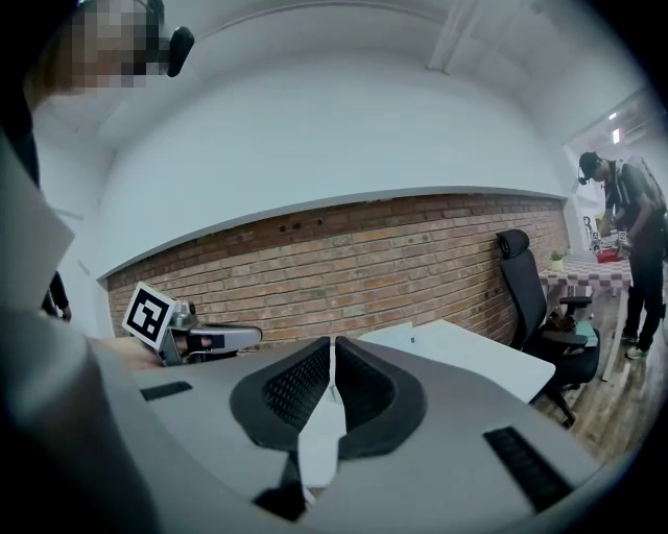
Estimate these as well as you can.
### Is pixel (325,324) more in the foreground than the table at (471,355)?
No.

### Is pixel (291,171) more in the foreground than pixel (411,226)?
Yes.

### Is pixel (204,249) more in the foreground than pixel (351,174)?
No.

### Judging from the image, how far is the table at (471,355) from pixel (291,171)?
The distance of the table at (471,355) from pixel (291,171) is about 39.6 inches.

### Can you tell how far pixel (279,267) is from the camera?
By my estimate, pixel (279,267) is 29.7 inches from the camera.

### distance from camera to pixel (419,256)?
In this image, the depth of pixel (419,256) is roughly 29.8 inches.

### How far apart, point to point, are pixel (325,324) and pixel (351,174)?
In the real scene, pixel (325,324) and pixel (351,174) are separated by 27.8 inches, point to point.

